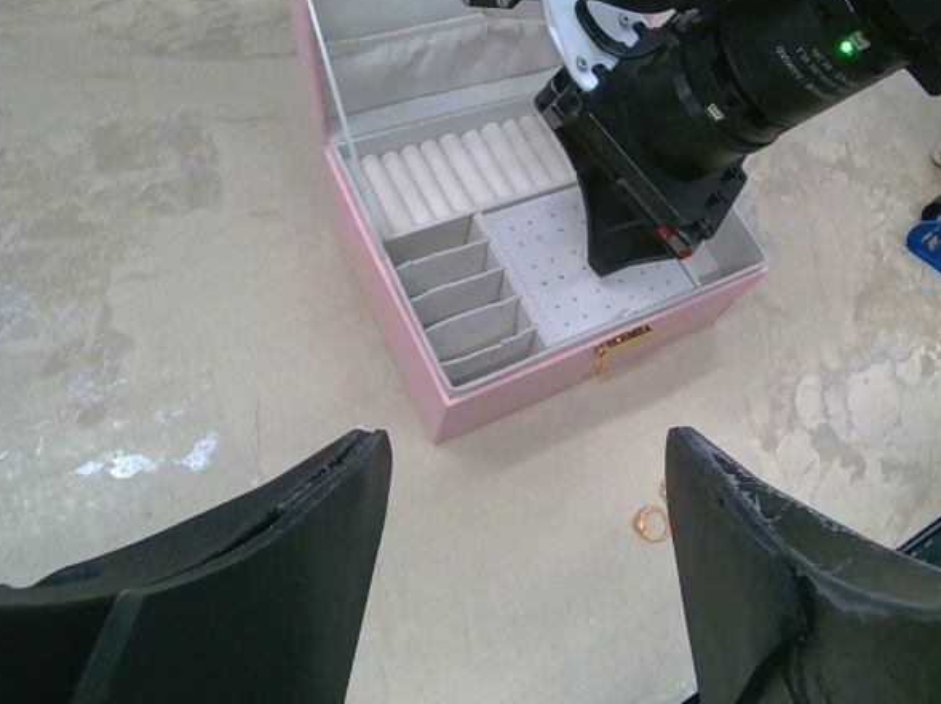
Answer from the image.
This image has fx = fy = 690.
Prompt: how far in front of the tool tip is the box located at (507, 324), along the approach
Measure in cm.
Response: I'd say 19 cm.

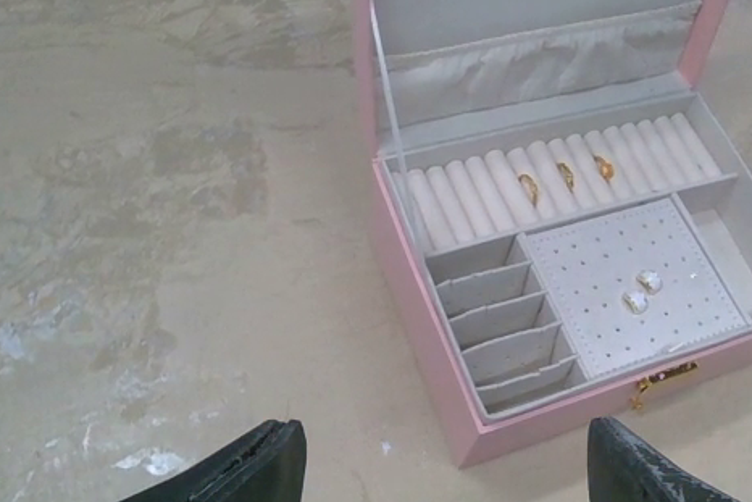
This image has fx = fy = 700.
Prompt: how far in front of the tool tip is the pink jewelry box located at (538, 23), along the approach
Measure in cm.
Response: I'd say 31 cm.

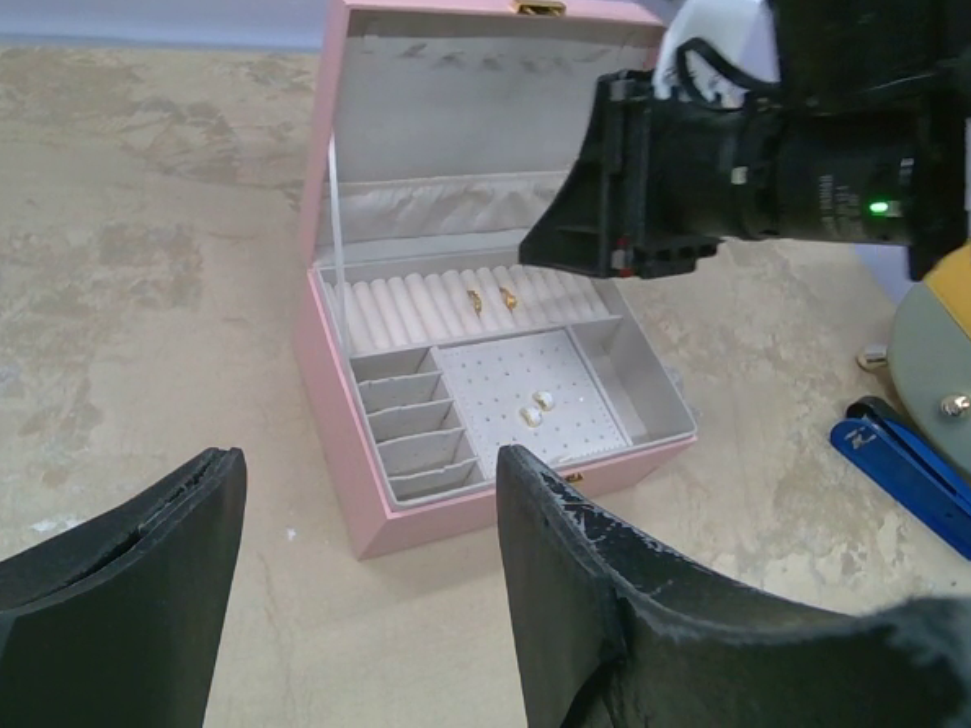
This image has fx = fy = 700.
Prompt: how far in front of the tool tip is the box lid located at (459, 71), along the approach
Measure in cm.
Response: I'd say 31 cm.

